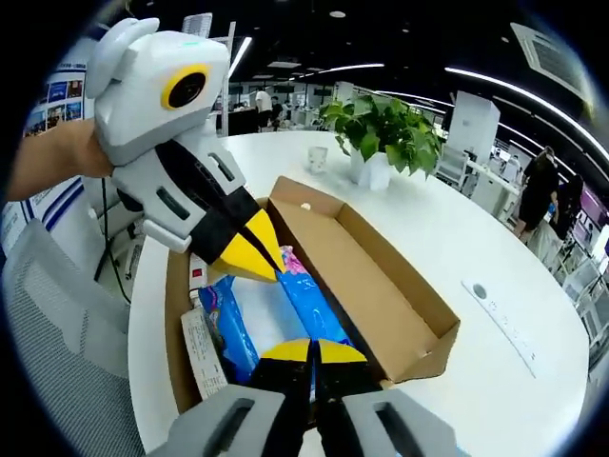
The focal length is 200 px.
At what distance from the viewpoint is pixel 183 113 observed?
0.238ft

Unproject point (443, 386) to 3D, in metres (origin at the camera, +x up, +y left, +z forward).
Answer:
(-0.183, -0.170, 0.171)

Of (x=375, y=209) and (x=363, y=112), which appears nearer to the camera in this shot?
(x=363, y=112)

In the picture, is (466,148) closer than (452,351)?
No

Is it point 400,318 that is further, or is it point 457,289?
point 457,289

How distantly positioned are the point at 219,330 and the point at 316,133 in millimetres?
1618

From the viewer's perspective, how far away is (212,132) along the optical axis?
0.115 metres

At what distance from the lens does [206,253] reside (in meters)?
0.104

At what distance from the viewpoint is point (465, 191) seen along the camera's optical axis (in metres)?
2.400

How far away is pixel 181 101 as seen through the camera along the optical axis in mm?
63

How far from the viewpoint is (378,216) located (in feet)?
1.548

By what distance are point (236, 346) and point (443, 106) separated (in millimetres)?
6390

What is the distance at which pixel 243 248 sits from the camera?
117 millimetres

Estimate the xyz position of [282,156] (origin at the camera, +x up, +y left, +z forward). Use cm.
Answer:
(38.4, 13.5, 80.7)

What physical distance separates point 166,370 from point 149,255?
9.38 inches

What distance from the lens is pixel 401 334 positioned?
0.577 feet

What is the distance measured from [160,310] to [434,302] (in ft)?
1.283
